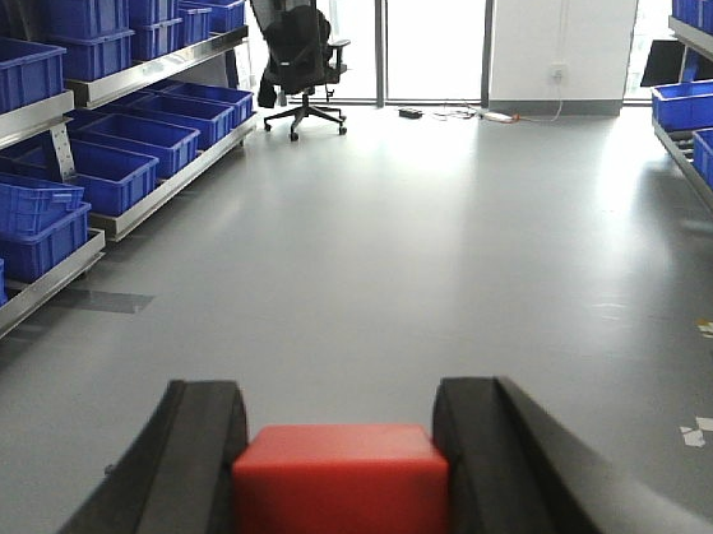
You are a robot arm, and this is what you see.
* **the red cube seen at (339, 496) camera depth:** 0.094 m
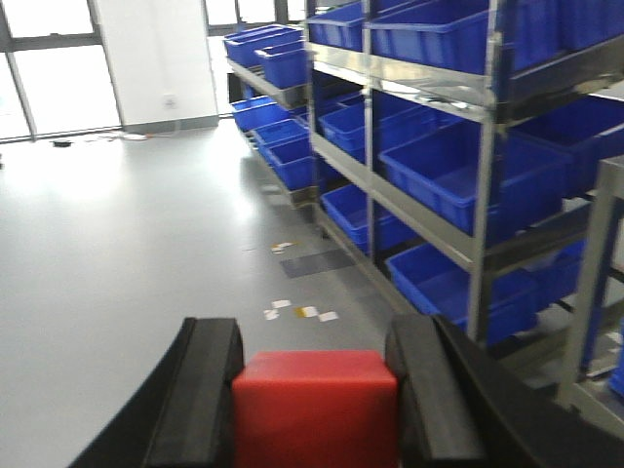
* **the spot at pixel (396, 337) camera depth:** 0.102 m
